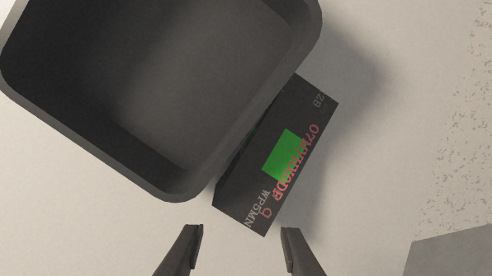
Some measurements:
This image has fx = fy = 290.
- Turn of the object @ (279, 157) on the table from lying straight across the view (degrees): 56°
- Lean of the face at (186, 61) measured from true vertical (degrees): 90°
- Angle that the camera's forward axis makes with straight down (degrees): 11°
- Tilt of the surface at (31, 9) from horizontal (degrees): 90°
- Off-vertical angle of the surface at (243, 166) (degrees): 69°
